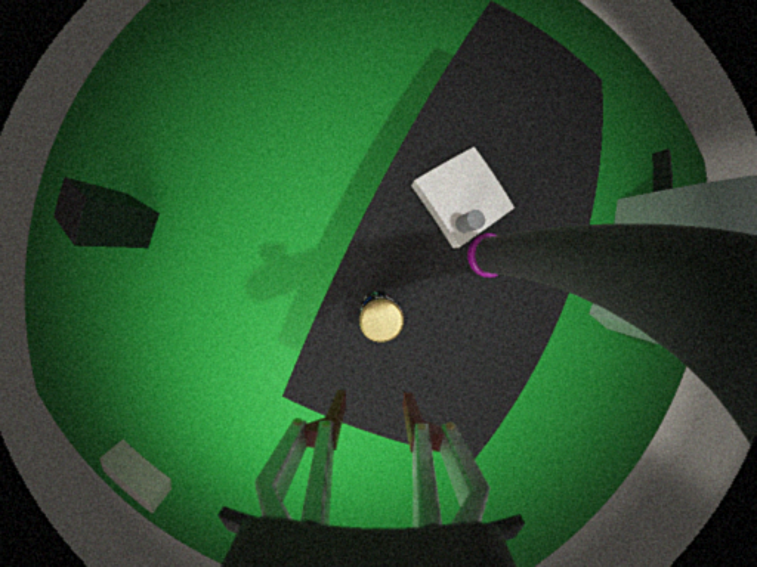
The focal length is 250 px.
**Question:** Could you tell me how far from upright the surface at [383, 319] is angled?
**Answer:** 90°

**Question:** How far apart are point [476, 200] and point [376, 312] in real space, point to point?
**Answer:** 29.4 cm

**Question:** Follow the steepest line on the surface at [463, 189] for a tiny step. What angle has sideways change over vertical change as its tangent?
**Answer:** 90°

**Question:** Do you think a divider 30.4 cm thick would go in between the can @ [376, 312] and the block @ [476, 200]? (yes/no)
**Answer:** no

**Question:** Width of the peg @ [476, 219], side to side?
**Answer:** 3.4 cm

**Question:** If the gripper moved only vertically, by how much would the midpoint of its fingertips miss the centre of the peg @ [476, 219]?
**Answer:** 24.5 cm

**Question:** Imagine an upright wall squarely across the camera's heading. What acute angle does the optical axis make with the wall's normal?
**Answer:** 85°

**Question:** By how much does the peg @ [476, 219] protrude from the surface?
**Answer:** 5.9 cm

